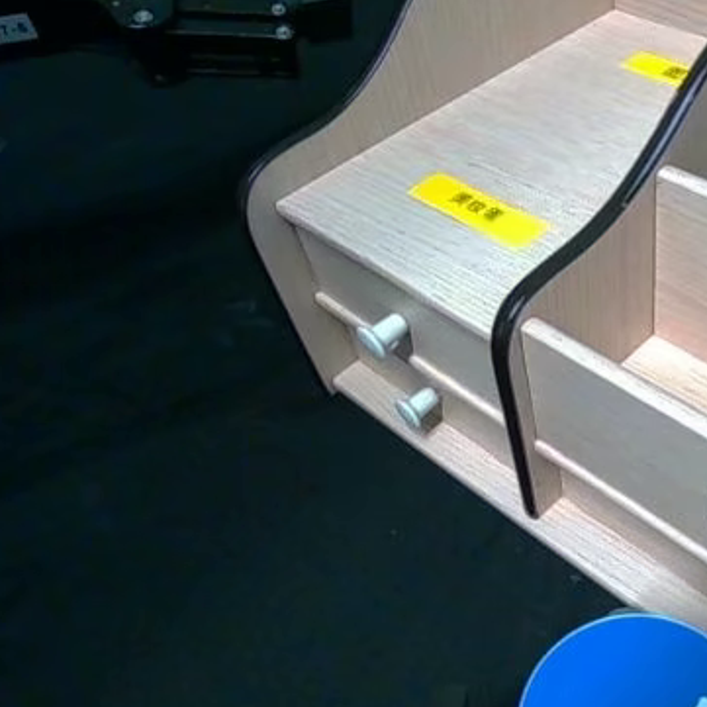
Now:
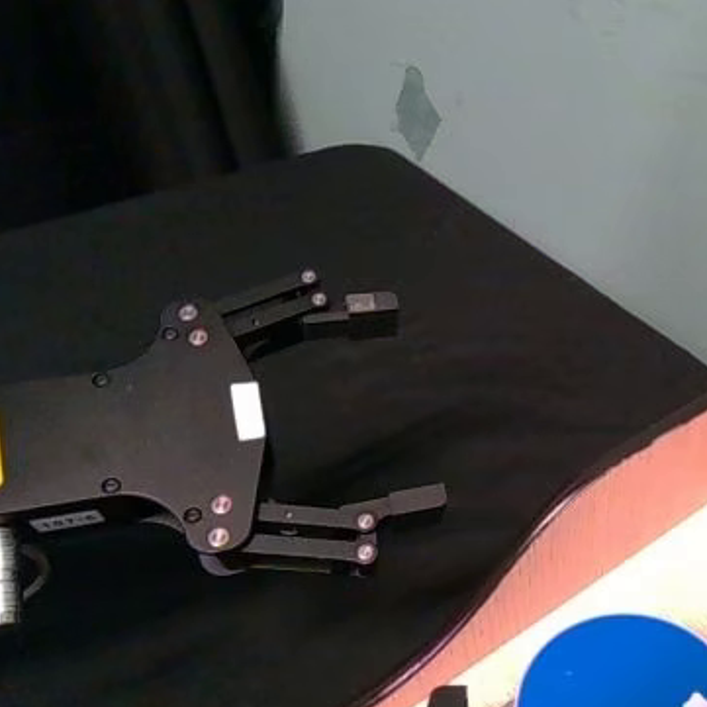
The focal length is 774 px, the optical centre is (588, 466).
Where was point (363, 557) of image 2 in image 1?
[281, 35]
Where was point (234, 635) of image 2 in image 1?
[200, 262]
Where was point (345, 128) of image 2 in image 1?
out of view
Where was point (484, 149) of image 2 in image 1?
out of view
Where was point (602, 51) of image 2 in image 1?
out of view
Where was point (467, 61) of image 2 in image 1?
out of view
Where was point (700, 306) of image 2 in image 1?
out of view
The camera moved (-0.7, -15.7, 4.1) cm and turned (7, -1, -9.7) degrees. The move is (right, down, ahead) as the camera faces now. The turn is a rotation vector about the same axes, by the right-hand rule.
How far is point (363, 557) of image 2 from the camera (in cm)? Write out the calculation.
Match in image 1: (281, 35)
Lens distortion: small
Corrected for the turn = (281, 35) rotated by (-7, 1, 9.7) degrees = (378, 113)
Disparity in y = 113 - 557 = -444 px
Pixels from centre = 113 - 466 = -353 px
Depth = (focal length × move down - pixels from centre × move ahead) / disparity = (774 × (-15.7) - (-353) × 4.1) / (-444) = (-12151.8 - (-1447.3)) / (-444) = -10704.5 / (-444) = 24.1 cm
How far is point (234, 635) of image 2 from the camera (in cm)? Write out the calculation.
Match in image 1: (200, 262)
Lens distortion: small
Corrected for the turn = (200, 262) rotated by (-7, 1, 9.7) degrees = (258, 303)
Disparity in y = 303 - 635 = -332 px
Pixels from centre = 303 - 466 = -163 px
Depth = (focal length × move down - pixels from centre × move ahead) / disparity = (774 × (-15.7) - (-163) × 4.1) / (-332) = (-12151.8 - (-668.3)) / (-332) = -11483.5 / (-332) = 34.6 cm
